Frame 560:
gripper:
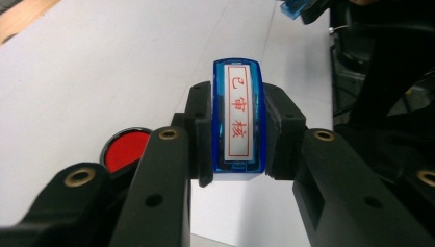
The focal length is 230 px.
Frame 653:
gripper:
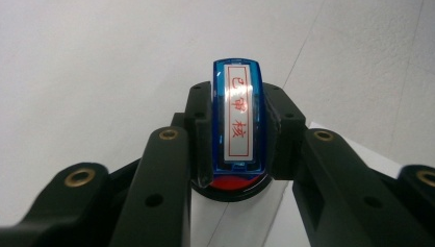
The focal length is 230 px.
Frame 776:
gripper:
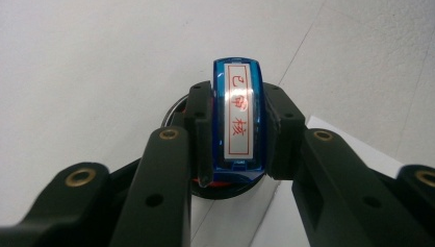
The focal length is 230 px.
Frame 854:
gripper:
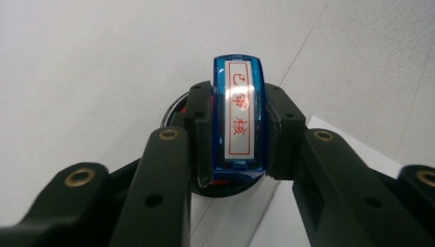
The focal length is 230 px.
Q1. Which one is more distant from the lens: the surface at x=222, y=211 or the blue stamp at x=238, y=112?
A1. the surface at x=222, y=211

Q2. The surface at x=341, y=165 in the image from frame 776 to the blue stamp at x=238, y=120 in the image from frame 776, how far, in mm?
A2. 45 mm

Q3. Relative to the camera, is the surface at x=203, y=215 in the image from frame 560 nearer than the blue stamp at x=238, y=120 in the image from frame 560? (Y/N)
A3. N

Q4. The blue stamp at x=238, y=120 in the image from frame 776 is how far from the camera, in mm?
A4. 98 mm

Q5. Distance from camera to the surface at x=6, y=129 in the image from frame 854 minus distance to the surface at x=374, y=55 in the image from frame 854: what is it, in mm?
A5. -38 mm

